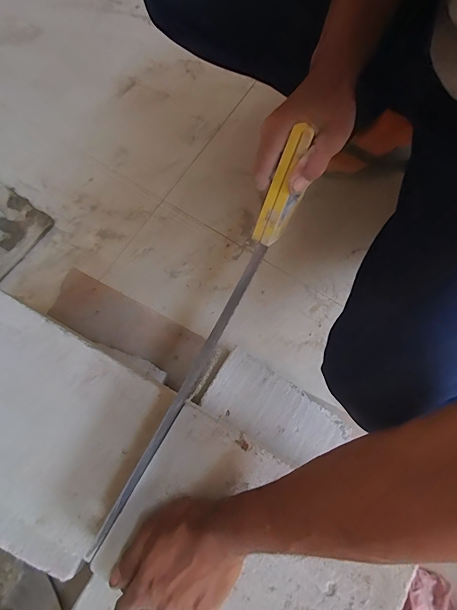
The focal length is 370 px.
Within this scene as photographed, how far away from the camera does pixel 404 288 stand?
336 millimetres

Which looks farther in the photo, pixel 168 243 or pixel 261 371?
pixel 168 243

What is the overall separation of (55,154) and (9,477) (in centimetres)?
58.0

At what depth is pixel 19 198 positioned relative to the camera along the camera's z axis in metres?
0.674

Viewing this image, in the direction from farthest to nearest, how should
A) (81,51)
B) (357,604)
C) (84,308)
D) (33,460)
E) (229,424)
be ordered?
1. (81,51)
2. (84,308)
3. (229,424)
4. (33,460)
5. (357,604)

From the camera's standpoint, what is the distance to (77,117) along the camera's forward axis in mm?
741

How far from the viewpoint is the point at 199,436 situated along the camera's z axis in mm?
428

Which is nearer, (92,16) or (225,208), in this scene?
(225,208)

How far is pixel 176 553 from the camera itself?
0.356 metres

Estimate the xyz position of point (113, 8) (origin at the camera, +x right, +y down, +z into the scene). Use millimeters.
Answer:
(-245, -634, 789)

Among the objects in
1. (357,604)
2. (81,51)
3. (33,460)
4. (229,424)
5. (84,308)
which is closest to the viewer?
(357,604)

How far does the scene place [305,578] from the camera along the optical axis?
0.387 m

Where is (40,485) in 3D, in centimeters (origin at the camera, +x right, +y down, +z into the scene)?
(-21.3, 20.5, 41.9)

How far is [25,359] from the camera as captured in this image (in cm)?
45.6

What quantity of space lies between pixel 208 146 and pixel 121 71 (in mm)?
260

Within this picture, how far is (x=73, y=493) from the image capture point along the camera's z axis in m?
0.415

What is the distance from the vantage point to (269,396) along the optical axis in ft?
1.666

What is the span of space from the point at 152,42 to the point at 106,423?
2.524 feet

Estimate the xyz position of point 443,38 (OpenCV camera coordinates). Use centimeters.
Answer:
(19.7, -24.3, 33.7)

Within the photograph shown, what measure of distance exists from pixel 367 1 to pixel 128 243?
0.474 m

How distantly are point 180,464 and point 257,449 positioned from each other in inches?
3.51

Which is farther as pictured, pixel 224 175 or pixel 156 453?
pixel 224 175

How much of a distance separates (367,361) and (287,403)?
0.660 feet
